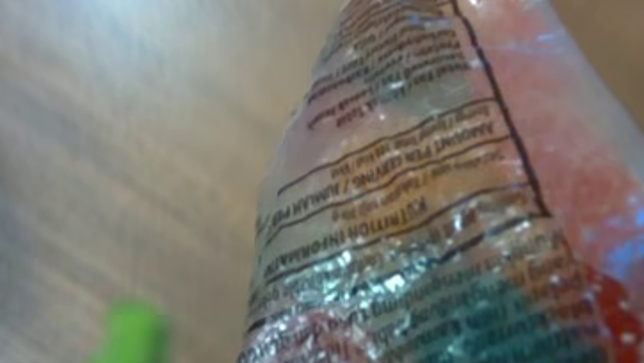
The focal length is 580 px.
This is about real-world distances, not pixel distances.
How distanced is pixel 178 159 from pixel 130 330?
0.101 meters

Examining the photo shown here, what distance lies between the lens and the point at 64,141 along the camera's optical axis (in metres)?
0.336

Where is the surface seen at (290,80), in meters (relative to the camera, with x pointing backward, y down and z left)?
(-0.317, -0.053, 0.015)

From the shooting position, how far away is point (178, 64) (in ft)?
1.068

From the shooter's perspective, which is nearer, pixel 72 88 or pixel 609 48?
pixel 609 48

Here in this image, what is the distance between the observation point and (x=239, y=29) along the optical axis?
1.051 feet

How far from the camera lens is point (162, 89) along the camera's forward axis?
0.327 metres

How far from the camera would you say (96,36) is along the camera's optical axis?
0.331 metres

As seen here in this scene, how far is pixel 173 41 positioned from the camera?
32.6 centimetres

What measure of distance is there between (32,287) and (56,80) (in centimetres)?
11.6

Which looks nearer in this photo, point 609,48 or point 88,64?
point 609,48

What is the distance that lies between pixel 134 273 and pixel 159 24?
13.6 cm

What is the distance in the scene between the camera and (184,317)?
1.081 ft

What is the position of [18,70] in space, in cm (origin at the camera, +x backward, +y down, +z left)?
(-33.8, -5.9, 16.2)

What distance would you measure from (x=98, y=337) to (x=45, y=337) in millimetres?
31

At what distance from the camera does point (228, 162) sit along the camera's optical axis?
323 millimetres

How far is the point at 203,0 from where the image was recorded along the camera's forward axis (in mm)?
323

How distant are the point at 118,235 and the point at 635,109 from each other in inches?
11.38

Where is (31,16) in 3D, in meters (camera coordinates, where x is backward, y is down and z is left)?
(-0.336, -0.086, 0.153)

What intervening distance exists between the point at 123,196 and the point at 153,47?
0.270 ft
